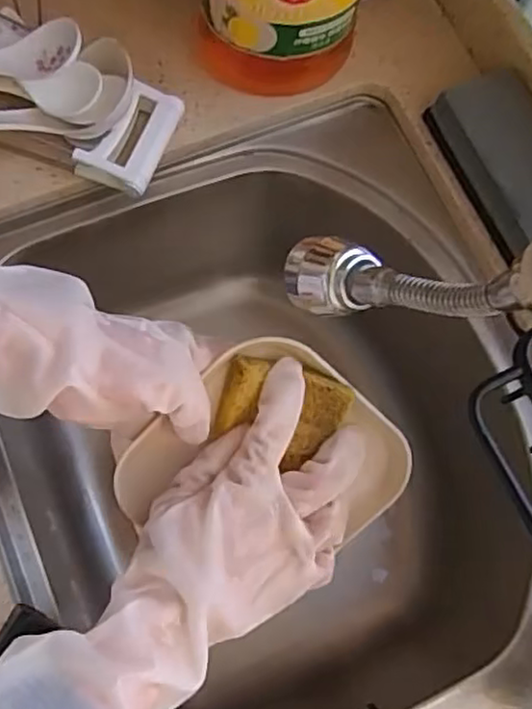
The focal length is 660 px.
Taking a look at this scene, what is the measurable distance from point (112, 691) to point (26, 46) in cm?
41.7

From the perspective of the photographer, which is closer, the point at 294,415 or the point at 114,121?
the point at 294,415

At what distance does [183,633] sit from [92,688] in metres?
0.051

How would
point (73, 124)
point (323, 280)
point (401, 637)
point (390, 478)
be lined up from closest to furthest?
point (323, 280), point (390, 478), point (73, 124), point (401, 637)

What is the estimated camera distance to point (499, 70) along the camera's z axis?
0.541 metres

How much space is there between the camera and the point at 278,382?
1.227ft

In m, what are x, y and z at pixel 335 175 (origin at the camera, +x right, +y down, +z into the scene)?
(0.054, -0.145, 0.549)

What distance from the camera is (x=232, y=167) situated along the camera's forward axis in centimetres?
54.0

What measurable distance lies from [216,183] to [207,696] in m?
0.437

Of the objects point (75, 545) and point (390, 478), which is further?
point (75, 545)

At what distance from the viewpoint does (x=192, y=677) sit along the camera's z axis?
1.069 feet

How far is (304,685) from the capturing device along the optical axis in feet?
1.831

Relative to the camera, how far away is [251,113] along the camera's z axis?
1.724ft

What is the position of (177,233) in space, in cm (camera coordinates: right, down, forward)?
(-8.5, -11.4, 62.3)

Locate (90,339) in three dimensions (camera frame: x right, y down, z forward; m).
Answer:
(-0.088, -0.008, 0.325)

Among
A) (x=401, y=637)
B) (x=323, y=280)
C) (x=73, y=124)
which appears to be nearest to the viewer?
(x=323, y=280)

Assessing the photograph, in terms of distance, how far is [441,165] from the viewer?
535 mm

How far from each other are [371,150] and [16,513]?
1.302 ft

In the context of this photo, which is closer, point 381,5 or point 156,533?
point 156,533

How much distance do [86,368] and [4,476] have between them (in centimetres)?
17.1

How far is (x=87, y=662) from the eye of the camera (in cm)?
30.8

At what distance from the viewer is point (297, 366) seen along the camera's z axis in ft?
1.241

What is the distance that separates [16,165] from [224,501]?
304 mm
